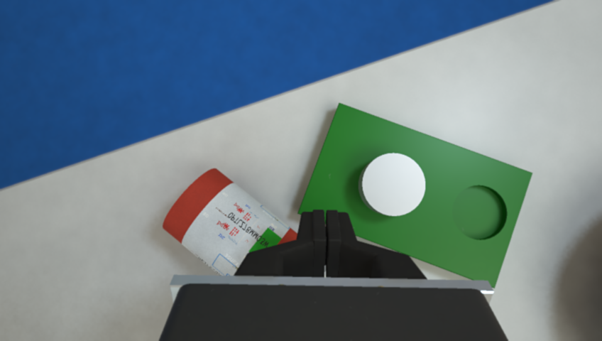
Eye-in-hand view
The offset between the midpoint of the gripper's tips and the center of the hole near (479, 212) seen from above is 0.103 metres.
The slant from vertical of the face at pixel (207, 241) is 70°.
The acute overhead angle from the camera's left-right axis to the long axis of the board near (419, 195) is 21°.
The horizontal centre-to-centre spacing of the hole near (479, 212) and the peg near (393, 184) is 0.061 metres.
